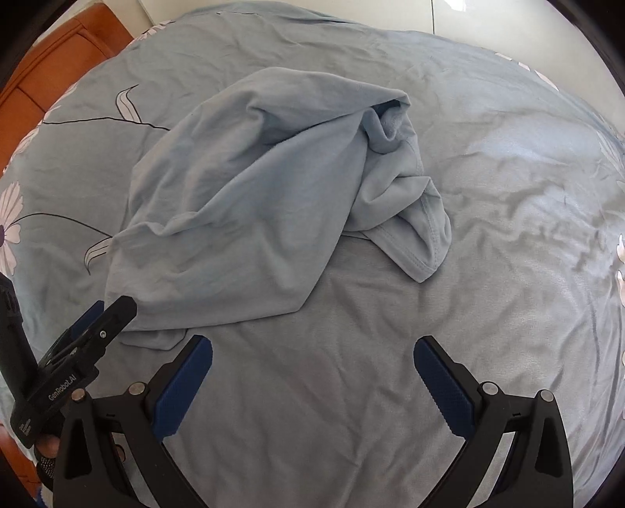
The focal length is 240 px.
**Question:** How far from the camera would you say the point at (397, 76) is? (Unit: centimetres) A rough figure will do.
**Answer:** 19 centimetres.

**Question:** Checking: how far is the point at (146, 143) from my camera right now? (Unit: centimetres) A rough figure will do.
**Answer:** 20 centimetres.

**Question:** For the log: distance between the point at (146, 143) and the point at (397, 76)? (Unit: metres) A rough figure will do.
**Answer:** 0.29 metres.

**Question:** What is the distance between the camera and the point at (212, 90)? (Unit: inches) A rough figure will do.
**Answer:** 9 inches.

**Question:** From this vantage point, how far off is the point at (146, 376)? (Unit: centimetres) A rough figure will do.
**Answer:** 12 centimetres.

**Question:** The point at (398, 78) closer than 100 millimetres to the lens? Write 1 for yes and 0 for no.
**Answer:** 0

